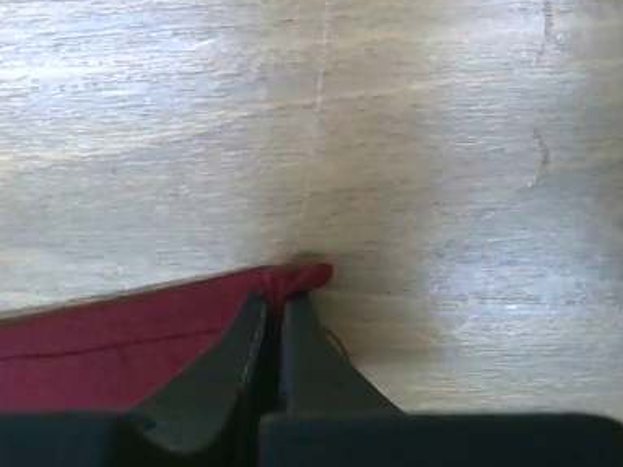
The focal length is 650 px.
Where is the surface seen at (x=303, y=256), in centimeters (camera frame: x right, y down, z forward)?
(-0.2, 0.5, 15.1)

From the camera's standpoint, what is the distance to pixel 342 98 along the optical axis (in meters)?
0.139

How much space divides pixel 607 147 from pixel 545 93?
1.8cm

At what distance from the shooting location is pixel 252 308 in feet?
0.427

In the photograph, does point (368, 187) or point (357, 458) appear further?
point (368, 187)

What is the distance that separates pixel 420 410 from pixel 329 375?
0.076 meters

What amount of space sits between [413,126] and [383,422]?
0.368ft

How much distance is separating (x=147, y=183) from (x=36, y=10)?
1.74 inches

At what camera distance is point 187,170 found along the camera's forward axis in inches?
5.76

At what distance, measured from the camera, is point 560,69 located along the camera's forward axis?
0.440 feet

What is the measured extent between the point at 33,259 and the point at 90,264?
14 mm

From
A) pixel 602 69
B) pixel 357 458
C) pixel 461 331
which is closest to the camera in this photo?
pixel 357 458

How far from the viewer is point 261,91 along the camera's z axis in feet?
0.458

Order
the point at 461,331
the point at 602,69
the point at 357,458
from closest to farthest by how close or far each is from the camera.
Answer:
the point at 357,458
the point at 602,69
the point at 461,331

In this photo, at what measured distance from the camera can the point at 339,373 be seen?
3.70 inches

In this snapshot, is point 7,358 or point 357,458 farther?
point 7,358

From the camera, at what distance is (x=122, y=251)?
0.504 ft

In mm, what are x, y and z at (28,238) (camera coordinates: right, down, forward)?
(-69, 1, 154)

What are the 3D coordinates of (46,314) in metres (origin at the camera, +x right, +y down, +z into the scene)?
(-0.066, 0.020, 0.160)

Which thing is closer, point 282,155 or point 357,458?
point 357,458

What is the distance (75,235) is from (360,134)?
7.2cm

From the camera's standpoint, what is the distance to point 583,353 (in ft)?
0.504

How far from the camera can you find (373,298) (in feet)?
0.501
